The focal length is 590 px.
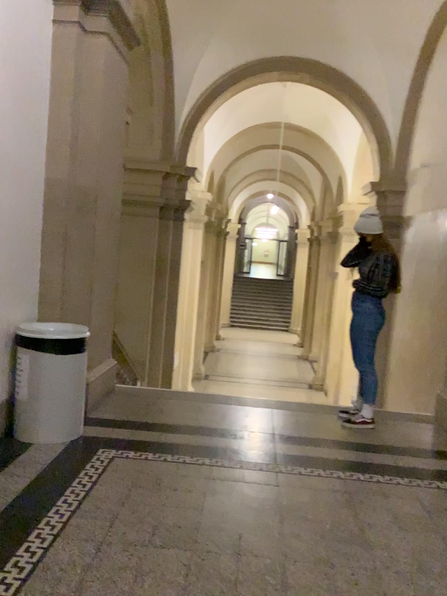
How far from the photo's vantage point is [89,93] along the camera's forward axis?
4.31 m

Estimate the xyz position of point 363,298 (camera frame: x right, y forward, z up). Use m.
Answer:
(1.10, 4.57, 0.00)

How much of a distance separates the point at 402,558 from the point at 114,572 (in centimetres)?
126

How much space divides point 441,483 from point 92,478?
2065mm

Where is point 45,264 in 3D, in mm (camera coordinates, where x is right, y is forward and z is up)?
(-1275, 4220, 237)

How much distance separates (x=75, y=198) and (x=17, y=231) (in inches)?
23.7

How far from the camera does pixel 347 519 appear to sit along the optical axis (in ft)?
9.70

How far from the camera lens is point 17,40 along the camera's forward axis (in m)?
3.62

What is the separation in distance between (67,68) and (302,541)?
343 centimetres

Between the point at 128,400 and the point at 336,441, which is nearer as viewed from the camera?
the point at 336,441

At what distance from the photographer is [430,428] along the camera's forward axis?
4.63 meters

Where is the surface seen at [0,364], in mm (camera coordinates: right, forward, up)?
(-1420, 3773, -425)

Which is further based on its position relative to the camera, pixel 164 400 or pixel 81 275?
pixel 164 400

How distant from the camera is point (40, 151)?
4.08m

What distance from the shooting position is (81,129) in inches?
168

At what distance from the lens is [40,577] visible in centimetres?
228

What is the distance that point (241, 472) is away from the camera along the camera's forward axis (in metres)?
3.48

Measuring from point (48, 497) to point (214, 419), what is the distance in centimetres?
172

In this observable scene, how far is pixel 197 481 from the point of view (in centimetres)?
330

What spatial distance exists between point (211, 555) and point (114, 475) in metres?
0.96
